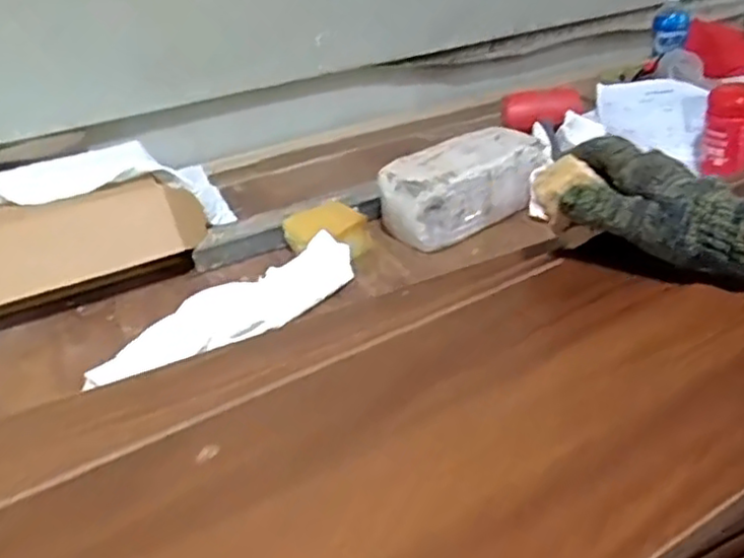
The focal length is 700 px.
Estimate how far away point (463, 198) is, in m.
0.982
